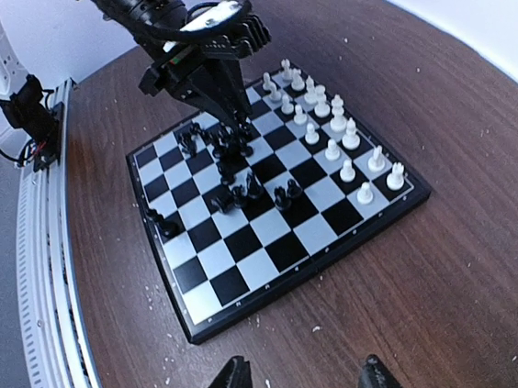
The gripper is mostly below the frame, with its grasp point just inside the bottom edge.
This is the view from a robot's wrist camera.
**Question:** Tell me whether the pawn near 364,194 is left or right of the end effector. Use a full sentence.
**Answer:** Compared with the jaws, the pawn near 364,194 is off to the right.

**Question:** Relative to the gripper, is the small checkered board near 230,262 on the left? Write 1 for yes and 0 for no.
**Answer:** 1

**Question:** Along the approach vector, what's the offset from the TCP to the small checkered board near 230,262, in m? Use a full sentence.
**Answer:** The small checkered board near 230,262 lies ahead of the gripper tips, along the gripper axis, by 0.183m.

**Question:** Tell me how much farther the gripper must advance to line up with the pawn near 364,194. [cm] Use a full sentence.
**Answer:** The forward distance from the fingertips along the gripper's pointing direction to the pawn near 364,194 is 21.7cm.

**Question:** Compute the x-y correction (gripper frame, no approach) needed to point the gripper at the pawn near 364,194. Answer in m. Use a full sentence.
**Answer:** Aligning the claw with the pawn near 364,194 in gripper coordinates takes 0.062m to the right and 0.025m down.

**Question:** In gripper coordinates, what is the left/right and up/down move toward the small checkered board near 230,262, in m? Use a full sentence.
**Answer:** The in-plane displacement from the gripper axis to the small checkered board near 230,262 amounts to 0.068m to the left and 0.084m down.

